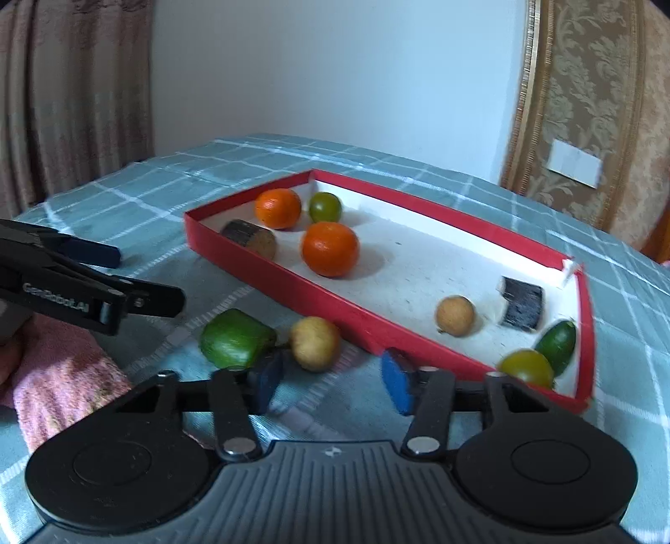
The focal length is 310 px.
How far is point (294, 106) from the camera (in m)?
0.867
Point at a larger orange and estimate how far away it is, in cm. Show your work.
Location: (329, 248)
Edge pixels: (301, 249), (359, 249)
Size in pixels = 359 - 301 = 58 px
Actual size ≈ 4.3 cm
Distance from the camera = focal length · actual size / size in pixels = 310 · 4.3 / 58 = 23.0 cm
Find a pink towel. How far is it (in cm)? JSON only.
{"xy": [78, 386], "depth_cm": 11.1}
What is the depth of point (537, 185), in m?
0.696
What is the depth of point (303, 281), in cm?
18.0
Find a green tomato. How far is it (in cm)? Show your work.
Location: (324, 204)
Edge pixels: (309, 207), (341, 207)
Size in pixels = 341 - 309 = 32 px
Actual size ≈ 3.1 cm
Distance from the camera = focal length · actual size / size in pixels = 310 · 3.1 / 32 = 30.0 cm
